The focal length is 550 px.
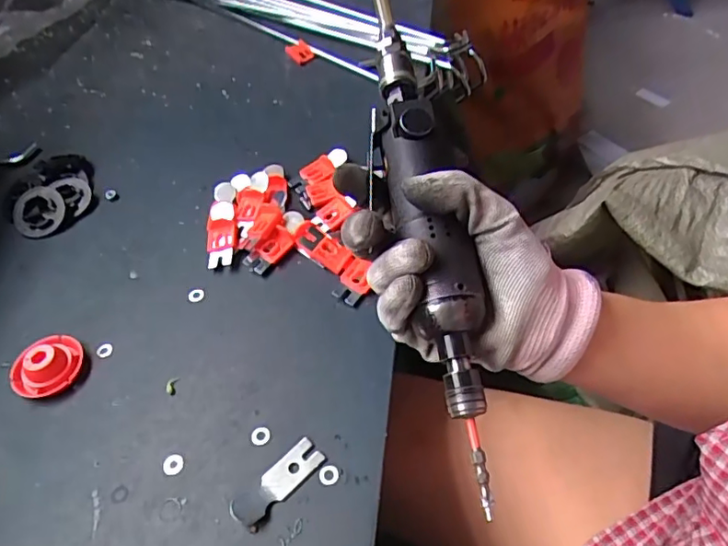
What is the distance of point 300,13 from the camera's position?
2.585 feet

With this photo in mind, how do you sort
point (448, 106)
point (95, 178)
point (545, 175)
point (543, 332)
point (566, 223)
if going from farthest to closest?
point (545, 175), point (448, 106), point (566, 223), point (95, 178), point (543, 332)

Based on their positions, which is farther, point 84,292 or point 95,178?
point 95,178

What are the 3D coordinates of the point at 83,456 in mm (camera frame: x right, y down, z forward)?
(-189, 123, 373)

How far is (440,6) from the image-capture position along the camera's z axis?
806mm

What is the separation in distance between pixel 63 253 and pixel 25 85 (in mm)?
367

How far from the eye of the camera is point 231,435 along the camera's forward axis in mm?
371

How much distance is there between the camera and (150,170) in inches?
22.62

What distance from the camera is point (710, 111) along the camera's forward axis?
1330 millimetres

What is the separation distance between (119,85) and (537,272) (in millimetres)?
627

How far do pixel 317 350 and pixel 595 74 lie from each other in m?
1.23

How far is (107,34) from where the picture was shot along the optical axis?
2.718ft

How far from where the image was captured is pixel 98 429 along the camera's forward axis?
0.38 m

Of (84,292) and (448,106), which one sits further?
(448,106)

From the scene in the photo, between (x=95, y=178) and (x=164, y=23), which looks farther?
(x=164, y=23)

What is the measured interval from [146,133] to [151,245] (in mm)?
189

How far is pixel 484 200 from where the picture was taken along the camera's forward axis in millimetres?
276

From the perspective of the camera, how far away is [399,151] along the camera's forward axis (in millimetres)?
304

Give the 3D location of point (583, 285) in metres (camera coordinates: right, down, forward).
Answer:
(0.116, 0.007, 0.292)

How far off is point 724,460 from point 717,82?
1372 millimetres

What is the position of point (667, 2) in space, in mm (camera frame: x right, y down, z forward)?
(806, -718, 1470)

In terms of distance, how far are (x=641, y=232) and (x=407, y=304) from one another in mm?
444

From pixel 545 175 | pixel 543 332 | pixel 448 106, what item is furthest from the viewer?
pixel 545 175
